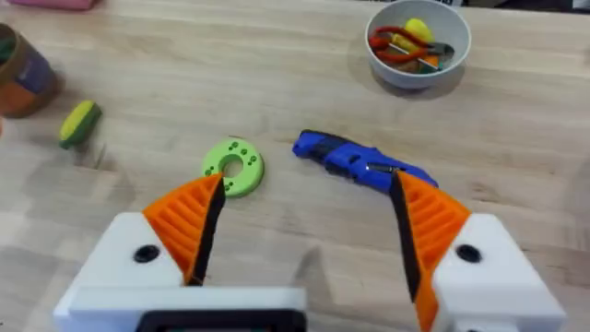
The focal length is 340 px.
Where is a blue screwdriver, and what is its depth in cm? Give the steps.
Pixel: (359, 165)
Opposite edges: (358, 184), (372, 148)
Apparent size = sqrt((372 - 358)^2 + (184 - 148)^2) = 39 px
Physical size: about 5.4 cm
Depth = focal length * physical size / apparent size = 340 * 5.4 / 39 = 47.1 cm
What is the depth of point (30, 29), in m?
0.683
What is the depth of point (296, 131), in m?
0.531
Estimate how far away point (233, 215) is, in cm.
48.7
